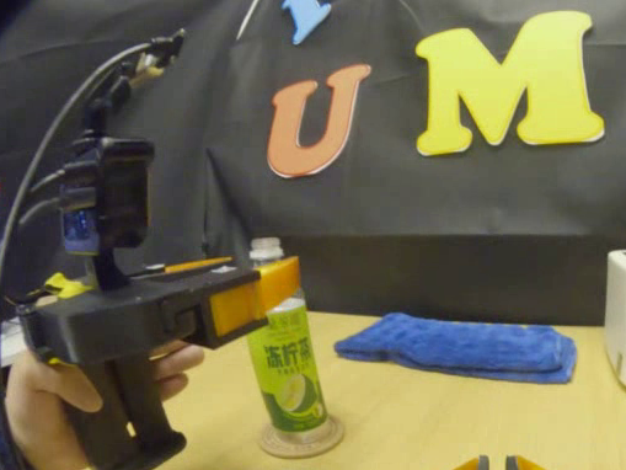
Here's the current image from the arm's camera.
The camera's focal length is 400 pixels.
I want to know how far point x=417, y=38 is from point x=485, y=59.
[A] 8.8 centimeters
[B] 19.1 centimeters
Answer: B
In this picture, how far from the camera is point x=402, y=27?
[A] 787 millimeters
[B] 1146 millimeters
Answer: A
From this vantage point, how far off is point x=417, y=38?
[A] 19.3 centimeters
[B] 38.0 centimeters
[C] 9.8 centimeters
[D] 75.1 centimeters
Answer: D
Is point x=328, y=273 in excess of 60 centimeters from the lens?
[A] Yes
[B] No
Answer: A
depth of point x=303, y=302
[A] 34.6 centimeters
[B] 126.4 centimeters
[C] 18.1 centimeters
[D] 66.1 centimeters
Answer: A
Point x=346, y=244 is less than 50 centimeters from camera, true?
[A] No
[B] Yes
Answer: A
